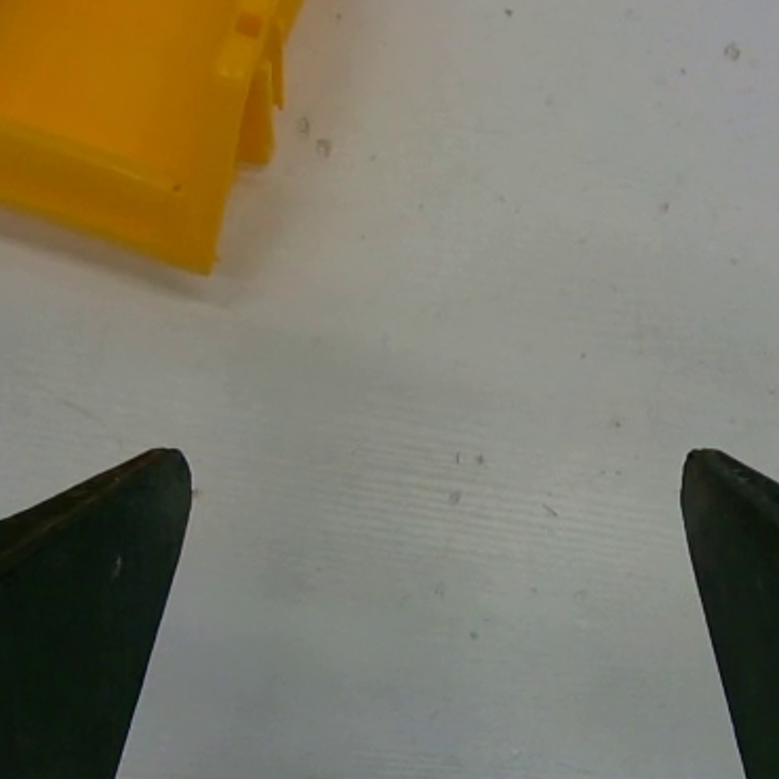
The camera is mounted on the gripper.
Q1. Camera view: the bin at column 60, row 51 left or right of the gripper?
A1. left

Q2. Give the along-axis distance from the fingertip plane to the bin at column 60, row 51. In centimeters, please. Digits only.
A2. 20

